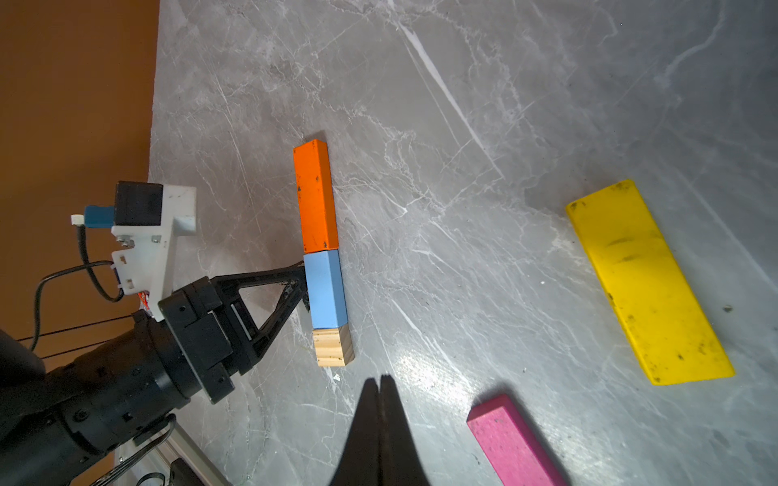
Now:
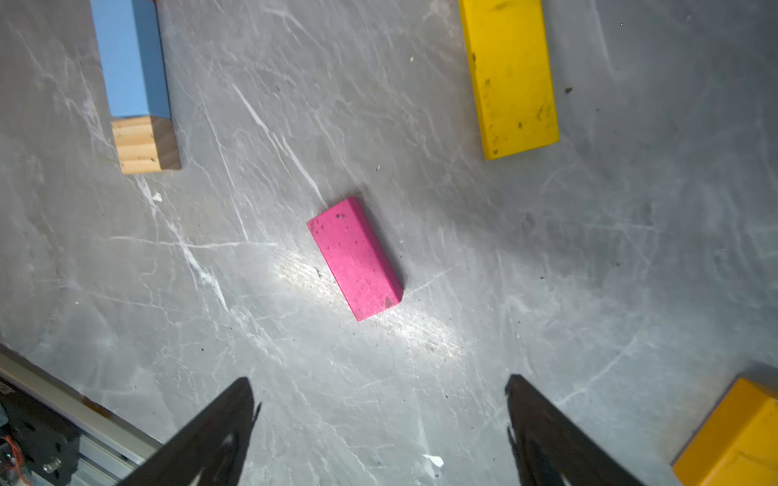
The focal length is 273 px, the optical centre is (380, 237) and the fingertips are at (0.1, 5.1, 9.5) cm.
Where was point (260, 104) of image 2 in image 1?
[413, 314]
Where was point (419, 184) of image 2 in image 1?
[570, 387]
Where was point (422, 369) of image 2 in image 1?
out of view
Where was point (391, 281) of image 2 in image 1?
[559, 485]
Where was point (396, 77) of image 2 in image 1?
[530, 296]
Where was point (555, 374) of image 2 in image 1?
out of view
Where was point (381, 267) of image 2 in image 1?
[548, 477]
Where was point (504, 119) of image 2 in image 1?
[660, 350]
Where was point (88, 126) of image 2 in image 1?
[292, 325]
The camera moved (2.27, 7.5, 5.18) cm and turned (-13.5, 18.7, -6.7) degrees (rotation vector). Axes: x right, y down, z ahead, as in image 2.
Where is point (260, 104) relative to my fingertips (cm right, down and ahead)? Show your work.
In image 1: (413, 314)
Lens distortion: small, but non-square pixels can throw off triangulation
Depth ≈ 15.8 cm
Right of the camera ≈ -7.0 cm
Down from the camera ≈ -7.2 cm
Offset = (right, down, depth) - fingertips = (-7.0, -7.2, 15.8) - (0.1, 5.1, 9.5) = (-7.1, -12.3, 6.3) cm
Between the fingers? no
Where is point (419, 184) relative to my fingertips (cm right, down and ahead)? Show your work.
In image 1: (570, 387)
Lens distortion: small, but non-square pixels can throw off triangulation
Depth ≈ 14.8 cm
Right of the camera ≈ 2.1 cm
Down from the camera ≈ -2.7 cm
Offset = (right, down, depth) - fingertips = (2.1, -2.7, 14.8) - (0.1, 5.1, 9.5) = (2.0, -7.8, 5.3) cm
Between the fingers? no
